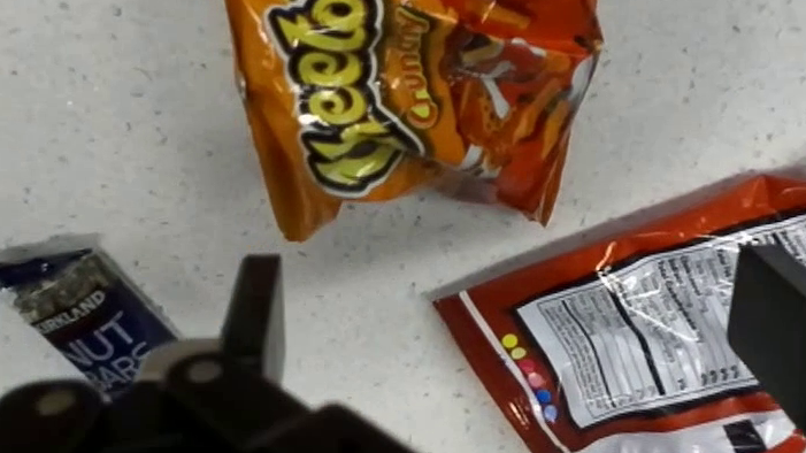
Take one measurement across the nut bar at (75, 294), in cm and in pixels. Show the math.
Real span ≈ 3.5 cm
Edge pixels: (38, 332), (112, 259)
Span in pixels = √((112 − 38)² + (332 − 259)²) = 104 px
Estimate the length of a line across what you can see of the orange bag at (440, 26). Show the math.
Real span ≈ 9.9 cm
Edge pixels: (232, 33), (598, 22)
Span in pixels = √((598 − 232)² + (33 − 22)²) = 366 px
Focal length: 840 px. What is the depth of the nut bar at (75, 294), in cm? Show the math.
Depth = focal length × real span / span in pixels = 840 × 3.5 / 104 = 28.3 cm
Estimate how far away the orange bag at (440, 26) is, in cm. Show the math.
Depth = focal length × real span / span in pixels = 840 × 9.9 / 366 = 22.7 cm
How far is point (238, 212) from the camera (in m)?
0.291
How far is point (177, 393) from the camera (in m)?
0.107
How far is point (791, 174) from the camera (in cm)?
29.0
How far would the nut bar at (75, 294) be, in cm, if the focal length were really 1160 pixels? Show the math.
Depth = focal length × real span / span in pixels = 1160 × 3.5 / 104 = 39.0 cm
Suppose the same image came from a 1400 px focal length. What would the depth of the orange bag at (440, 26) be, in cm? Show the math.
Depth = focal length × real span / span in pixels = 1400 × 9.9 / 366 = 37.9 cm
